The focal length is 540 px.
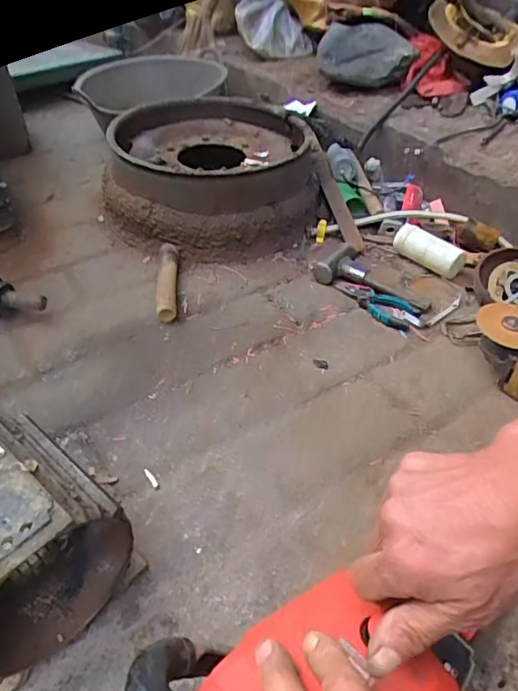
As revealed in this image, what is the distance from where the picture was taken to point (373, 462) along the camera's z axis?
2.169 ft

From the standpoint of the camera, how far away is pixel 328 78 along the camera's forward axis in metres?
1.376

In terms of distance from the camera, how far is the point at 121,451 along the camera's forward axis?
0.667 metres

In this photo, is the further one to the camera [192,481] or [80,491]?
[192,481]

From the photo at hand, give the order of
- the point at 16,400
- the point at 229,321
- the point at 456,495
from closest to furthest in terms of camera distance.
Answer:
the point at 456,495, the point at 16,400, the point at 229,321

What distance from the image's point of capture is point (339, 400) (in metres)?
0.741

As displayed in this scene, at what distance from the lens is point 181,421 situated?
705 mm

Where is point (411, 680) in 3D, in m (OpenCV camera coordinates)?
(0.090, 0.198, 0.317)

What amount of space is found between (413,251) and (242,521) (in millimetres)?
604

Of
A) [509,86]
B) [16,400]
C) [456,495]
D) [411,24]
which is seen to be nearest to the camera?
[456,495]

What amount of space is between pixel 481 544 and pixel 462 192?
95.0cm

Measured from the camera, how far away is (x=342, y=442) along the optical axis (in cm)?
69.3

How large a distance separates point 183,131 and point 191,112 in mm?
74

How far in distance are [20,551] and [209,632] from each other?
0.213 m

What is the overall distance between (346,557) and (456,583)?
29.9 centimetres

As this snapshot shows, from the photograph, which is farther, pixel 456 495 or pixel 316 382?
pixel 316 382

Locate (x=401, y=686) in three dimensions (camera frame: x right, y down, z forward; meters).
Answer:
(0.083, 0.199, 0.312)

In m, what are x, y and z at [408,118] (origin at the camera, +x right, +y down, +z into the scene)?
(0.321, -0.487, 1.149)

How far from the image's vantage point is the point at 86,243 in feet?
3.448

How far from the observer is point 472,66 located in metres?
1.203

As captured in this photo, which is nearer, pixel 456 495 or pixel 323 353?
pixel 456 495

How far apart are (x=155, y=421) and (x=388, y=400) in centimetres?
31.5

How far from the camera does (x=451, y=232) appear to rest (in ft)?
3.433
